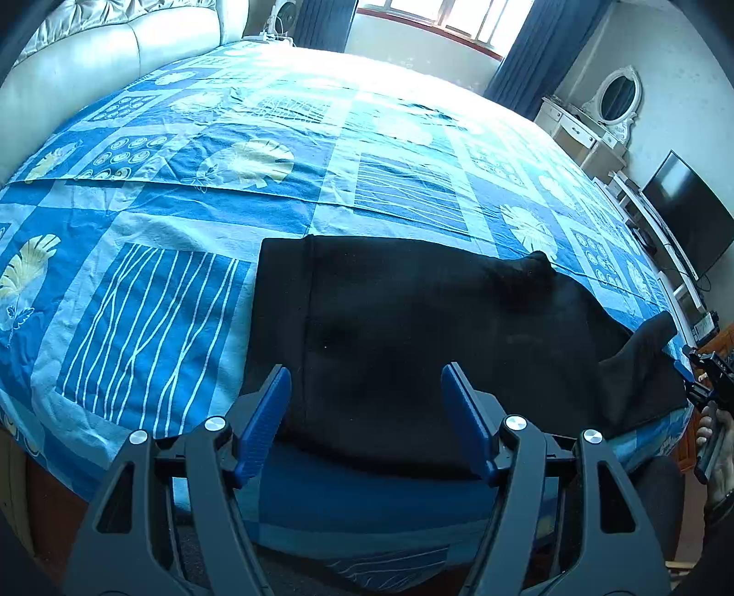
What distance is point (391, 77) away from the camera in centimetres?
83.8

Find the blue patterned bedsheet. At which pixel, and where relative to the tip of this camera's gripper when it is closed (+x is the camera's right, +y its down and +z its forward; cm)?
(183, 183), offset (-22.0, -17.1, 13.8)

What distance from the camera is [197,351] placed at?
0.17m

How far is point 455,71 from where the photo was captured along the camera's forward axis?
2212 millimetres

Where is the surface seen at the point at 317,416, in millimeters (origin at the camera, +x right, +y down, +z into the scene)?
(-29, 71, 155)

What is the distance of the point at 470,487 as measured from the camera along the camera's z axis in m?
0.16

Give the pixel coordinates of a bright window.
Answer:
(458, 18)

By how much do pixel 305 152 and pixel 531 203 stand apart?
427 millimetres

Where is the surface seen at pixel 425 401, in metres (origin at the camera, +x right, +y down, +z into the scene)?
(0.039, 0.069, 0.174)

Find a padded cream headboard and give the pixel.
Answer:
[114,50]

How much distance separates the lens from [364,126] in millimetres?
459

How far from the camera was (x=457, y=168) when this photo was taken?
44.4 centimetres

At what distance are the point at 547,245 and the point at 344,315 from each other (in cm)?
37.6

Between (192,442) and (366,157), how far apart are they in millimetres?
407

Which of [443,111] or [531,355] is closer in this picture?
[531,355]

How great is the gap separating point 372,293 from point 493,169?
485mm

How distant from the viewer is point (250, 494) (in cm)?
12.8

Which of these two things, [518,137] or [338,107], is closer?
[338,107]

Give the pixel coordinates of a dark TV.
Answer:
[688, 215]

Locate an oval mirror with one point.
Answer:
(618, 98)

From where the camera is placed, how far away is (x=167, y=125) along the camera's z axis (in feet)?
1.10

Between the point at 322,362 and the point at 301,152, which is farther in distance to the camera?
the point at 301,152
